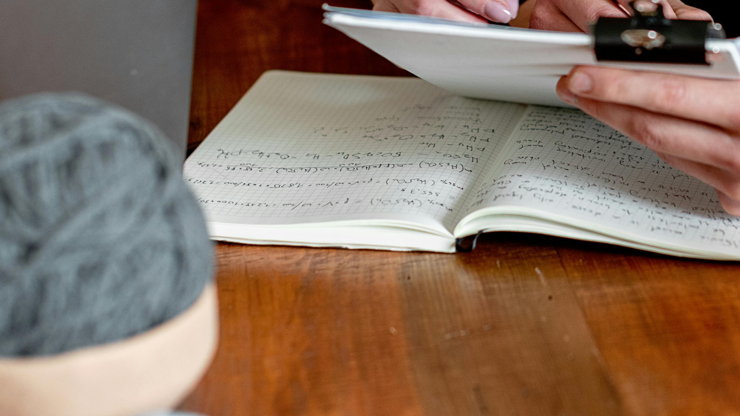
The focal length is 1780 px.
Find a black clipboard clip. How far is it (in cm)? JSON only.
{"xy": [652, 36], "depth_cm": 78.9}
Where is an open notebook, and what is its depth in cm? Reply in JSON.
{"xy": [453, 172], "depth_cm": 89.7}
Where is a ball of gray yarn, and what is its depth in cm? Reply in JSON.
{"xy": [47, 230], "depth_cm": 63.1}
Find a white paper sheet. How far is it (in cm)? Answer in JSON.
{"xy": [506, 54], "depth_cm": 82.9}
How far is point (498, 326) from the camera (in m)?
0.777
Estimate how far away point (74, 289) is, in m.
0.631
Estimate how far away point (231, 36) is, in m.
1.096
